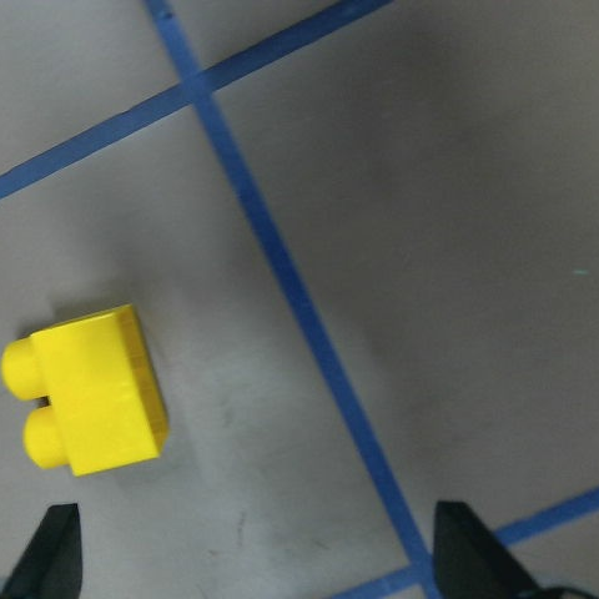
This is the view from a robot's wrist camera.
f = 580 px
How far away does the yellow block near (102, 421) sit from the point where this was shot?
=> 23.7 cm
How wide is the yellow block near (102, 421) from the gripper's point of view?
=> 5.4 cm
